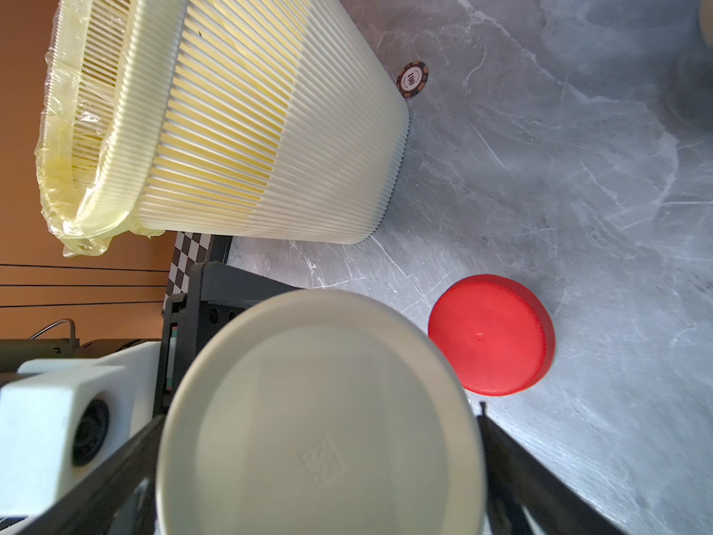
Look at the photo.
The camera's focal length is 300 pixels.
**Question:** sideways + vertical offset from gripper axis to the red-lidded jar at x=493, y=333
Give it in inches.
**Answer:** right 4.0 in / down 1.1 in

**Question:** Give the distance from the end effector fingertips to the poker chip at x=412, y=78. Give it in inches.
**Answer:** 15.7 in

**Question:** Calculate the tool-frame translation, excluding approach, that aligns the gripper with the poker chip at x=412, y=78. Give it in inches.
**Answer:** right 4.4 in / up 4.4 in

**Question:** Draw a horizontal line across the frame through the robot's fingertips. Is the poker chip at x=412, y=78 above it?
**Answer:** yes

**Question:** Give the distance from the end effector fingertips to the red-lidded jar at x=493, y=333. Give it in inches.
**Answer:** 5.3 in

